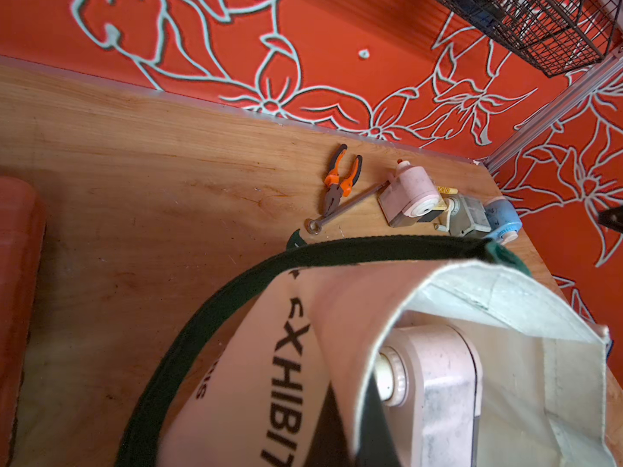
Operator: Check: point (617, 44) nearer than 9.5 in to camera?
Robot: no
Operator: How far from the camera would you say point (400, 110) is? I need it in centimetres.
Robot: 55.8
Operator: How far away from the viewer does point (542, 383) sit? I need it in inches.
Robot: 6.4
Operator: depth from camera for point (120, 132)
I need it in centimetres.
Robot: 35.5
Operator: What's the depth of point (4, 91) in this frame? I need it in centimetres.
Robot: 32.5
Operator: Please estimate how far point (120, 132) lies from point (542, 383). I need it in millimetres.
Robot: 447
